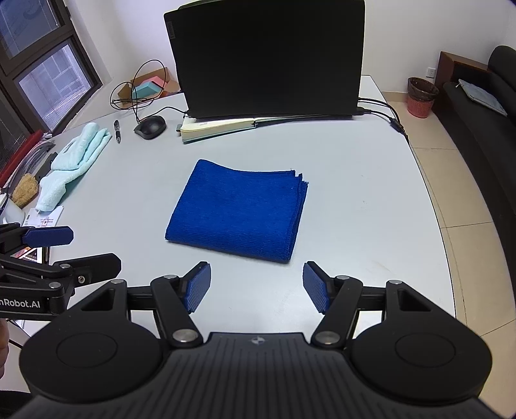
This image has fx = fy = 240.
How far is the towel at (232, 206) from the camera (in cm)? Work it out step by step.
True size ≈ 16.6 cm
Edges: (180, 196), (300, 219)
Apparent size = √((300 - 180)² + (219 - 196)²) = 122 px
Depth = focal length · true size / apparent size = 240 · 16.6 / 122 = 32.7 cm
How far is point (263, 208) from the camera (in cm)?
31.1
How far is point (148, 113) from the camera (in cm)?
56.3
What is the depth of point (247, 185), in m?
0.332
